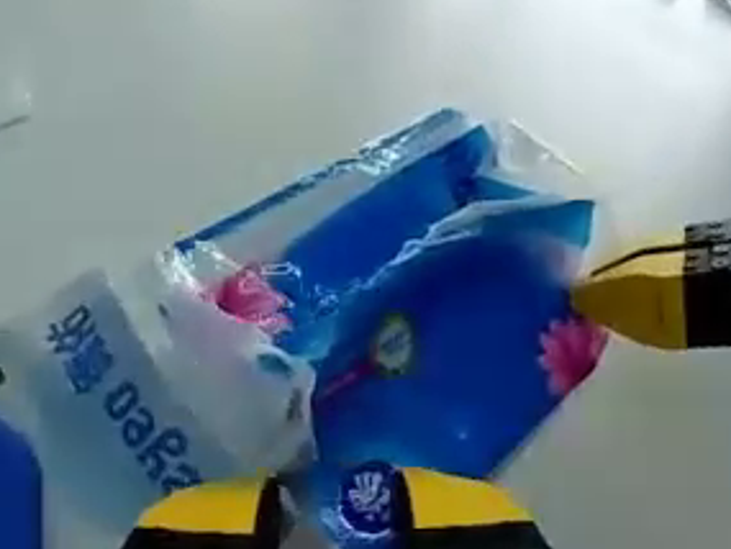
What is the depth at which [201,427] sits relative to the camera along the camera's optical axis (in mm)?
128

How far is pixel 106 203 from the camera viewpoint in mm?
209

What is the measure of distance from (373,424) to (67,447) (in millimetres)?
87

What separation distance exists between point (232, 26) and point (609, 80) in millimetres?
297

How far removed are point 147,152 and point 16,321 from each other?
0.116 metres

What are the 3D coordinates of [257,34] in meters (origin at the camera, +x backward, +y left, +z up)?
(-0.323, 0.069, 0.155)

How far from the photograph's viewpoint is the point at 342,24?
0.353 m

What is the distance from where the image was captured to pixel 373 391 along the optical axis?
0.150 metres

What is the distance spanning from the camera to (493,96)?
32.6 centimetres

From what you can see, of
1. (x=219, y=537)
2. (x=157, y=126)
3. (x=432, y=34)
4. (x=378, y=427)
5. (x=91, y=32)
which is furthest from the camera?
(x=432, y=34)

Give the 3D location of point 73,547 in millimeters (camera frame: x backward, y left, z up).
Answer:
(-116, 76, -75)

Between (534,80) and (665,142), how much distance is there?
0.109 meters

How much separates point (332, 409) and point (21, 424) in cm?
9.2

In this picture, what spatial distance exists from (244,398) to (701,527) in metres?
0.180

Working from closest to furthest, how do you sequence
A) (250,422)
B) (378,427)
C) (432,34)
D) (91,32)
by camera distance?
(250,422)
(378,427)
(91,32)
(432,34)

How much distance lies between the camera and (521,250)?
172 mm

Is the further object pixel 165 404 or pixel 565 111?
pixel 565 111

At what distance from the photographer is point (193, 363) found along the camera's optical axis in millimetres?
133

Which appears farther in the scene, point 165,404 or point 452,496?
point 165,404

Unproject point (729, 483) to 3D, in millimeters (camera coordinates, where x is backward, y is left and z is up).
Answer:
(-179, -155, -91)

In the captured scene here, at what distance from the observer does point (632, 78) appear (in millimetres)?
411

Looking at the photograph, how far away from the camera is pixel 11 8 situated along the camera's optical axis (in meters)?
0.304

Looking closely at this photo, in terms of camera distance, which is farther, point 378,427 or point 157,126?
point 157,126
